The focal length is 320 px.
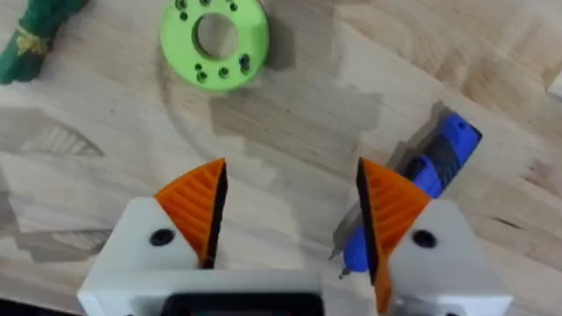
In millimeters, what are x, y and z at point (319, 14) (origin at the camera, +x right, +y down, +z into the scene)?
(30, -121, 282)

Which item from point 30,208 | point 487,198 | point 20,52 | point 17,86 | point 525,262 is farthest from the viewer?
point 525,262

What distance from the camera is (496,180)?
0.383 meters

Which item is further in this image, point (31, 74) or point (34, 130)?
point (34, 130)

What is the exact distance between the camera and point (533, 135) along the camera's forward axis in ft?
1.182

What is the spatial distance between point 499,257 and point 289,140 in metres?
0.350

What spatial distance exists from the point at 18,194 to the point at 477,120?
0.485 meters

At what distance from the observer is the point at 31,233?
34.9cm

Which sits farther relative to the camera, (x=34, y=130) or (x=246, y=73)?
(x=34, y=130)

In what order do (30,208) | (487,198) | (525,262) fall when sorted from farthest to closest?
(525,262) > (487,198) > (30,208)

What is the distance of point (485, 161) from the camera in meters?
0.369

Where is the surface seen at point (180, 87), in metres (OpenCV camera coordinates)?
(-0.096, -0.060, 0.297)

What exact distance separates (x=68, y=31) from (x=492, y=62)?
38.9 centimetres

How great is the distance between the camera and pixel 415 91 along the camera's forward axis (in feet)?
1.057

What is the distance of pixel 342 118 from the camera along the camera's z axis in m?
0.327

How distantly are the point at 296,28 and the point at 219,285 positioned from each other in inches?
9.22

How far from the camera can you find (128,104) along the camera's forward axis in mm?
299

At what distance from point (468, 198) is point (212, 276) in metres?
0.369

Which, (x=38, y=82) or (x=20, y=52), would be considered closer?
(x=20, y=52)

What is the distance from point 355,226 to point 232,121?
0.197 meters

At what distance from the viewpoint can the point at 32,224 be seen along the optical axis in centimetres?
34.4

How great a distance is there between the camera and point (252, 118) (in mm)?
317

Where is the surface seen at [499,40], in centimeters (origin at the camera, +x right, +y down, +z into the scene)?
(20.6, -10.8, 30.9)
